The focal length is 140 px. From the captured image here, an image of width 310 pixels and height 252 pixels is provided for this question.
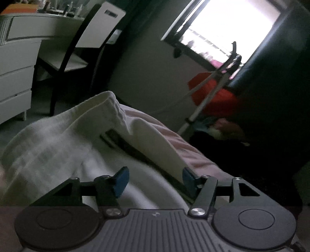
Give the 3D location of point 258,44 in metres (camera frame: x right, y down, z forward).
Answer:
(1.097, -0.993, 1.030)

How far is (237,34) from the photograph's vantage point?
3.589 ft

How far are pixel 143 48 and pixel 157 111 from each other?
2.282 ft

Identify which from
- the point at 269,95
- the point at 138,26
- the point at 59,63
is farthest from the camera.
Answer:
the point at 138,26

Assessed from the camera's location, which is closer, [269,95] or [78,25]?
[78,25]

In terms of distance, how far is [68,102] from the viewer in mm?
1159

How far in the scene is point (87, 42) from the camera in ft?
2.450

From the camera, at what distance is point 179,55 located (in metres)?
1.237

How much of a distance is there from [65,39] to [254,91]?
5.135 ft

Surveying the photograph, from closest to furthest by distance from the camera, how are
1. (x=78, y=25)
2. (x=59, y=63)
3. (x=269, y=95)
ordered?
(x=78, y=25) → (x=59, y=63) → (x=269, y=95)

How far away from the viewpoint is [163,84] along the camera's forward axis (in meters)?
1.382

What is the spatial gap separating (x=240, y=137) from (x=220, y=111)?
0.285 m

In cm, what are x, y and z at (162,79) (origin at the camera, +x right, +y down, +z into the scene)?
(5.7, -56.0, 137.0)

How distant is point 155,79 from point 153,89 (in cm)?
10.9

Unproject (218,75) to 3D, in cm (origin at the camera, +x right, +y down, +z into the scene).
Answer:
(38.8, -37.6, 79.3)

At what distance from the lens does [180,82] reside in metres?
1.326

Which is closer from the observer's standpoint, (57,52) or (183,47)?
(57,52)

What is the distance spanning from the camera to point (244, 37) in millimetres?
1070

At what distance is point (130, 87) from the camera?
1.501 metres

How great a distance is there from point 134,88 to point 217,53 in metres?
0.989

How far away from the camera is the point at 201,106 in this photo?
84.6 centimetres

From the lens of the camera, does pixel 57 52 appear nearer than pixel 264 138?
Yes

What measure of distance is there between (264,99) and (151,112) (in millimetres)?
1180
